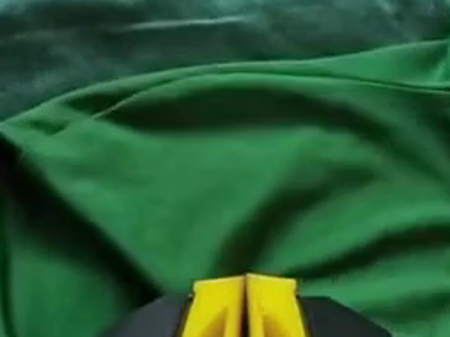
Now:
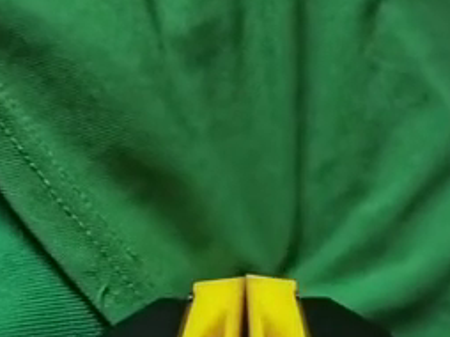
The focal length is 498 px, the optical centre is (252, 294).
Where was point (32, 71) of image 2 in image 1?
out of view
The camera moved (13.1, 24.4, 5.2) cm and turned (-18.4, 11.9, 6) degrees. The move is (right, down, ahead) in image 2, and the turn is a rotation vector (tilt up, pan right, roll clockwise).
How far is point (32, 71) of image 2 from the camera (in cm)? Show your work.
Same point in image 1: out of view, so can't triangulate
Depth by eye ~ 20.8 cm
